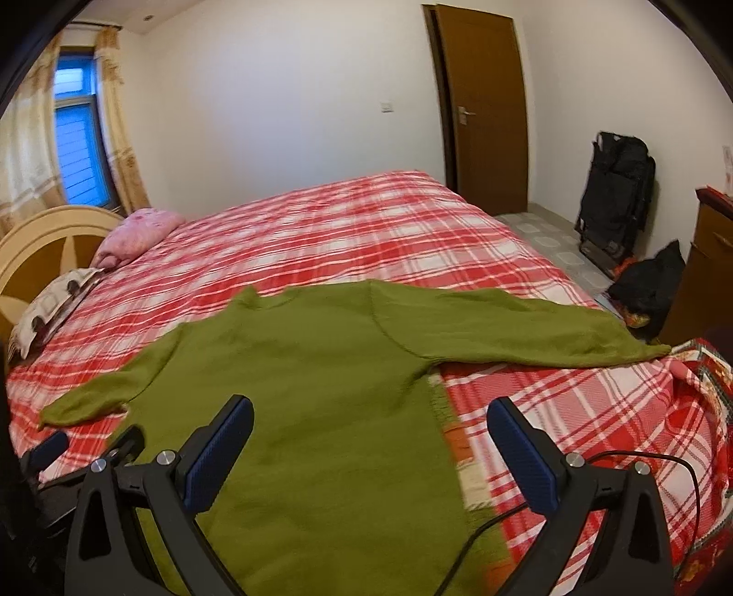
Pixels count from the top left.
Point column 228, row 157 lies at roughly 1.84m from the camera.
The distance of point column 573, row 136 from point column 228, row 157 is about 2.81m.
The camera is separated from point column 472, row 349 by 0.29m.
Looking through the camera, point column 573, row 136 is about 1.44m away.
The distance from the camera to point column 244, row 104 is 1.61m.
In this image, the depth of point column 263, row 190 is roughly 2.07m.
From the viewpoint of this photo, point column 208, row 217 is 1.29m away.
